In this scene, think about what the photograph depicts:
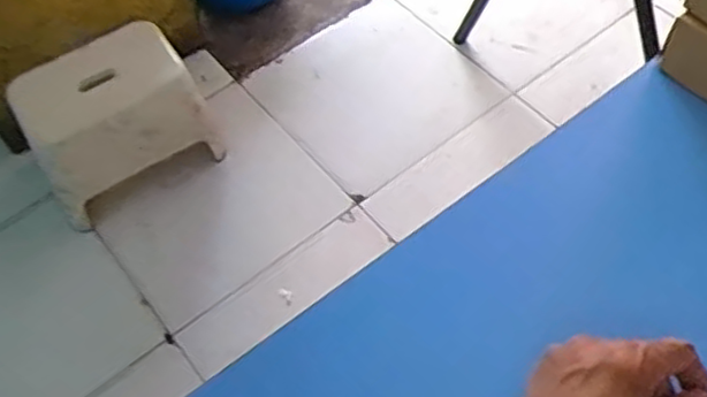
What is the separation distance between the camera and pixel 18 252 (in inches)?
55.52

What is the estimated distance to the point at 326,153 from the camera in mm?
1700

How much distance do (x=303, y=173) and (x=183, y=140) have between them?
237mm

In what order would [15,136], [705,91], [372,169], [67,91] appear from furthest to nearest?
[372,169] → [15,136] → [67,91] → [705,91]

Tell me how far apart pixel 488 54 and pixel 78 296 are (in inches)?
38.02

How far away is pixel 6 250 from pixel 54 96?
30.4cm

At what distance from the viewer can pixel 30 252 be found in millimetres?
1413

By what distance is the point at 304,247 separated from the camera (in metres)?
1.439

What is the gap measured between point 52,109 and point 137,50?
0.608 ft

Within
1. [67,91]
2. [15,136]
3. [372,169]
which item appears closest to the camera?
[67,91]

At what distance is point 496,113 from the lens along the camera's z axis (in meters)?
1.500

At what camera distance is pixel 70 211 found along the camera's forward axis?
1437 mm

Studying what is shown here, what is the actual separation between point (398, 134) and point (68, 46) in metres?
0.704

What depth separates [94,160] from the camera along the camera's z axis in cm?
138.8

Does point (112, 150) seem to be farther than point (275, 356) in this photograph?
Yes

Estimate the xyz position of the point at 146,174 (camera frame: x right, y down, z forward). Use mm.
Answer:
(-390, -46, 1455)

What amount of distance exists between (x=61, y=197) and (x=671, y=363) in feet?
4.019

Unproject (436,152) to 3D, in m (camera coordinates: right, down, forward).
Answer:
(0.161, -0.089, 1.490)

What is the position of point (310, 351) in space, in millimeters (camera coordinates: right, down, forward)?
(-29, 103, 521)

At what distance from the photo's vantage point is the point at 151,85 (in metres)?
1.381

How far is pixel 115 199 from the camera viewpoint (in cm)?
145.2

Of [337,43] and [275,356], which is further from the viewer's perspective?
[337,43]
